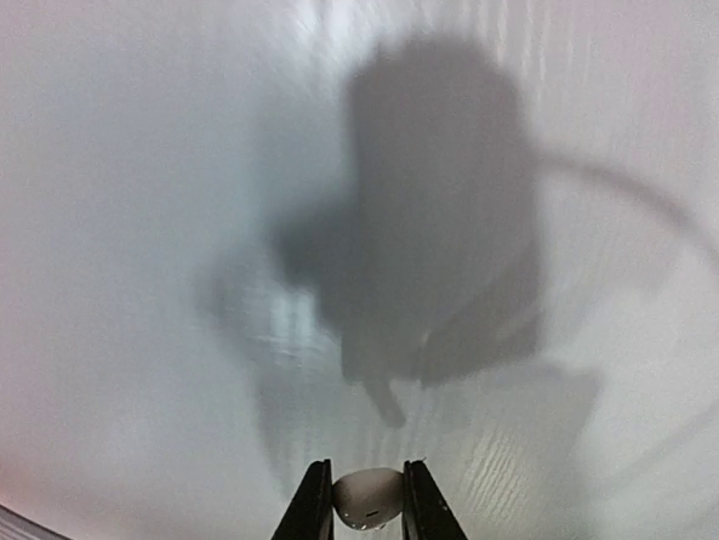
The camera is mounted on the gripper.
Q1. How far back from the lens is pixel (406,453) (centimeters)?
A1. The camera is 13.4 centimeters from pixel (406,453).

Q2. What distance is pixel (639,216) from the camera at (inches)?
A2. Its depth is about 3.7 inches.

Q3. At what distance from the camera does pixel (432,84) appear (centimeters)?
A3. Pixel (432,84) sits about 8.5 centimeters away.

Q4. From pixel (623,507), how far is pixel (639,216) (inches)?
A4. Roughly 6.1 inches.

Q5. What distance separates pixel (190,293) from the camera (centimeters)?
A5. 11.2 centimeters or so.

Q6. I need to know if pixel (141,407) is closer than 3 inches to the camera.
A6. Nope.

